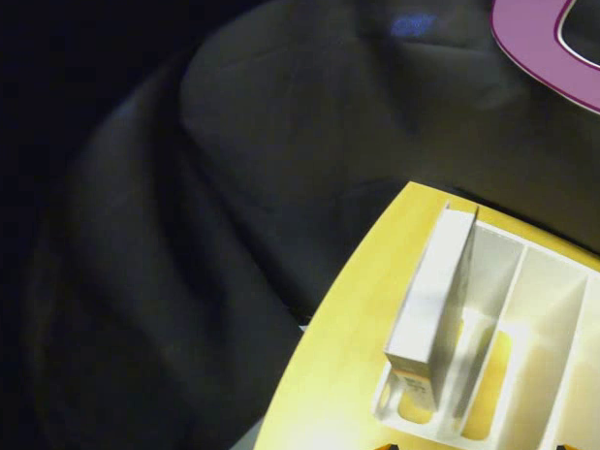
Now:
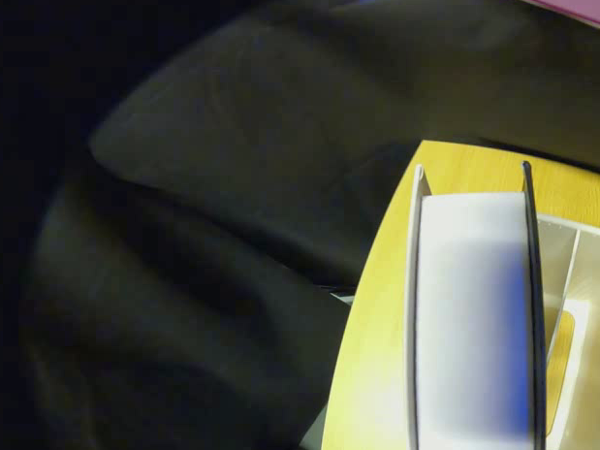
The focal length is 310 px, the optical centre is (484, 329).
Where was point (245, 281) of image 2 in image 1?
[223, 267]
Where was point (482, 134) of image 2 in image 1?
[458, 184]
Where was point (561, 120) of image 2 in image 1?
[522, 179]
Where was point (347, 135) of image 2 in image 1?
[357, 159]
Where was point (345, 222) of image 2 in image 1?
[323, 239]
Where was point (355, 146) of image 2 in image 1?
[358, 172]
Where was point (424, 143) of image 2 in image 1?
[410, 183]
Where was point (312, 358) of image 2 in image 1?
[252, 369]
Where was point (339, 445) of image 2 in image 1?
[275, 428]
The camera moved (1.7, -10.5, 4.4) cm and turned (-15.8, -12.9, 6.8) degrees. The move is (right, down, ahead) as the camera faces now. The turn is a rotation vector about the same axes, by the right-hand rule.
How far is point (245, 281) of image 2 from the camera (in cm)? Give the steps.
In image 1: (223, 267)
Lens distortion: too large to triangulate
Estimated depth: about 42.2 cm
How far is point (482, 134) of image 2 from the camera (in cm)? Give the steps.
In image 1: (458, 184)
Lens distortion: too large to triangulate
Estimated depth: about 36.5 cm
